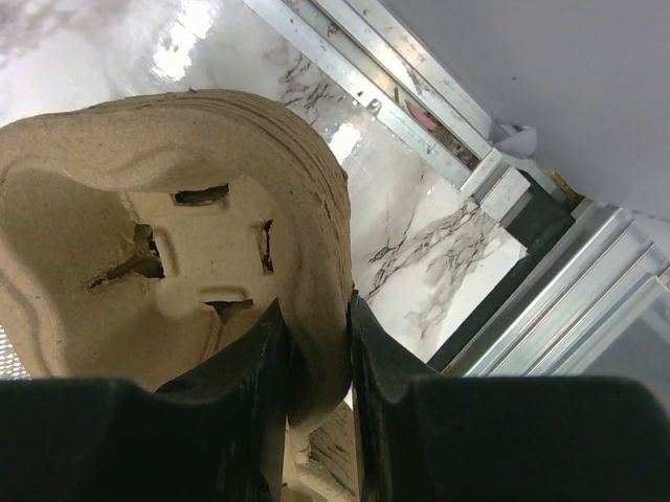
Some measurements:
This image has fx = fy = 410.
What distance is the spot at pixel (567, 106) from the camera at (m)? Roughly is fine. Approx. 0.19 m.
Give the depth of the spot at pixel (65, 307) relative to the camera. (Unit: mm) Approx. 132 mm.
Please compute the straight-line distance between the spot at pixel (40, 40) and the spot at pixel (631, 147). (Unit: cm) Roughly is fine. Approx. 26 cm.
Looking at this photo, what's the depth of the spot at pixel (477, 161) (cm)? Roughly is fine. Approx. 25 cm.
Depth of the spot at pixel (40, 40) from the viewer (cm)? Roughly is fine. Approx. 16 cm.
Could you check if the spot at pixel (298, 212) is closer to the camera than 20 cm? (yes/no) Yes.
